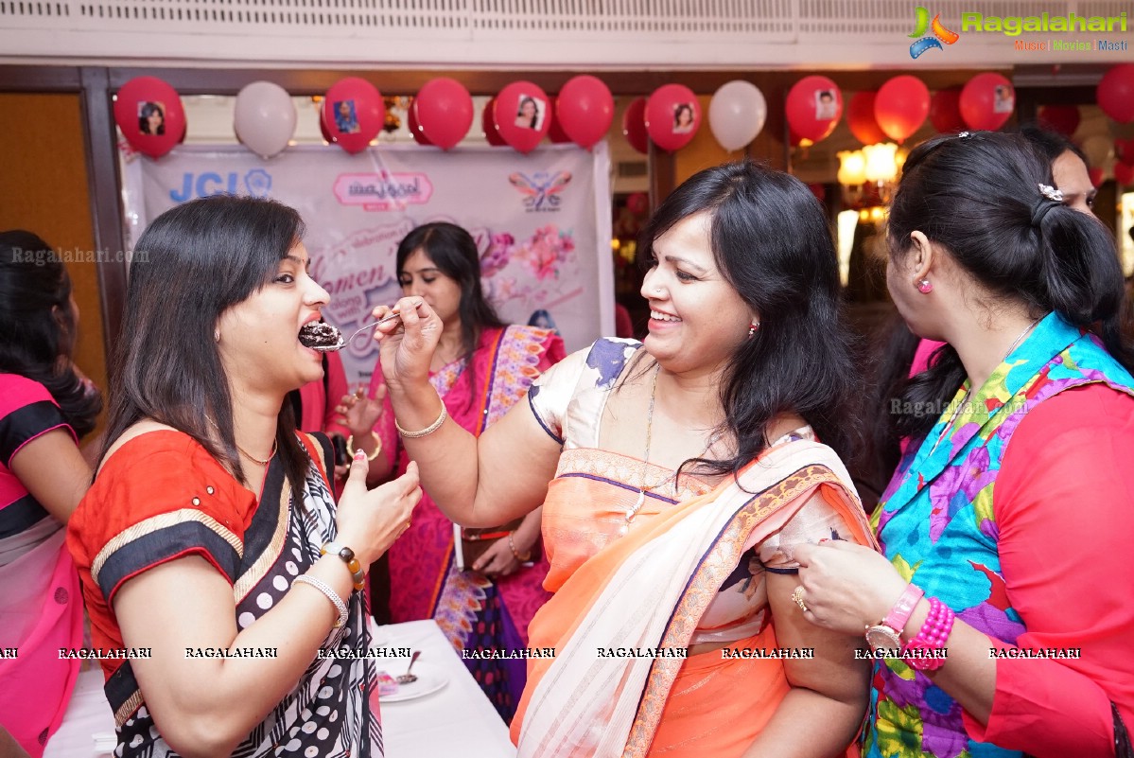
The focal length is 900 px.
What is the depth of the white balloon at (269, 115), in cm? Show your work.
Endpoints: (265, 81), (265, 158)
Physical size ≈ 26.9 cm
Size in pixels = 158 - 81 = 77 px
Distance from the camera = focal length × physical size / size in pixels = 900 × 26.9 / 77 = 314.4 cm
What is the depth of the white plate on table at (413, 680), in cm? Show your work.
Endpoints: (378, 685), (448, 679)
Physical size ≈ 14.0 cm
Size in pixels = √((448 - 378)² + (685 - 679)²) = 70 px
Distance from the camera = focal length × physical size / size in pixels = 900 × 14.0 / 70 = 180.0 cm
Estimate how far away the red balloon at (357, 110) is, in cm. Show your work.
Endpoints: (353, 76), (353, 153)
Physical size ≈ 27.2 cm
Size in pixels = 153 - 76 = 77 px
Distance from the camera = focal length × physical size / size in pixels = 900 × 27.2 / 77 = 317.9 cm
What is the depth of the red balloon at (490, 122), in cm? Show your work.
Endpoints: (488, 99), (500, 146)
Physical size ≈ 19.0 cm
Size in pixels = √((500 - 488)² + (146 - 99)²) = 49 px
Distance from the camera = focal length × physical size / size in pixels = 900 × 19.0 / 49 = 349.0 cm
